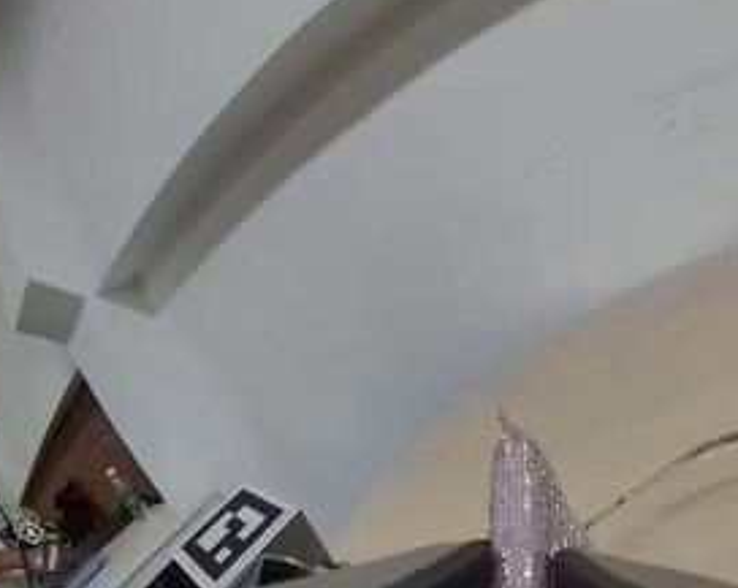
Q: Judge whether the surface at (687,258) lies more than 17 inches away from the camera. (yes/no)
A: Yes
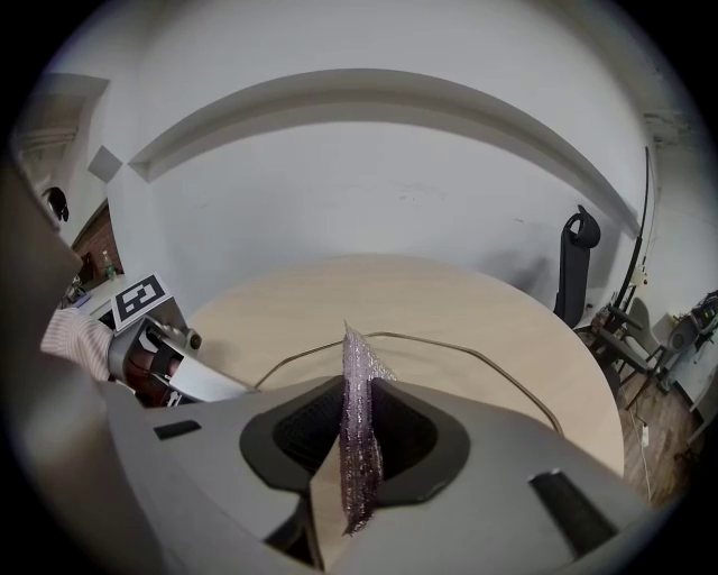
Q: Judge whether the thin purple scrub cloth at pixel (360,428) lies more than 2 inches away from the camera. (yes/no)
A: Yes
